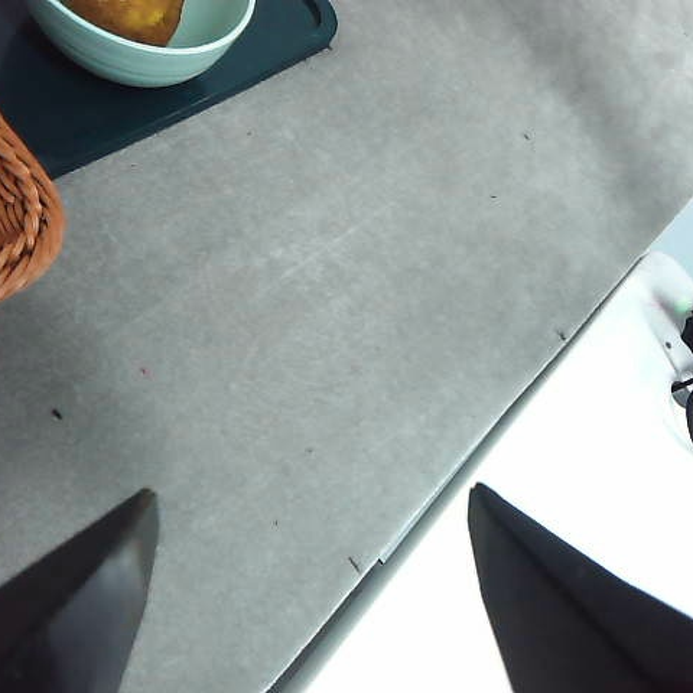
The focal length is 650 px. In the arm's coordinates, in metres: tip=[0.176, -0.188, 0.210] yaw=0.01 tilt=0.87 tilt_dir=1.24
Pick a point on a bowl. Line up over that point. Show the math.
Bowl: pixel (153, 59)
Where the gripper would land: (155, 595)
Offset right in the image ≈ -0.036 m
Offset up in the image ≈ 0.235 m
Image right, in the arm's axes = (cos(yaw), sin(yaw)) = (cos(0.01), sin(0.01)) = (1.000, 0.010)
Image up, in the arm's axes = (-sin(yaw), cos(yaw)) = (-0.010, 1.000)
Move = offset right × image right + offset up × image up = -0.036 × (1.000, 0.010) + 0.235 × (-0.010, 1.000) = (-0.038, 0.235) m
Target = tip + move = (0.176, -0.188) + (-0.038, 0.235) = (0.138, 0.047) m
Length of the move = √((-0.038)² + 0.235²) = 0.238 m
Lined up before moving (within 0.02 m)? 0.238 ≥ 0.02, so no
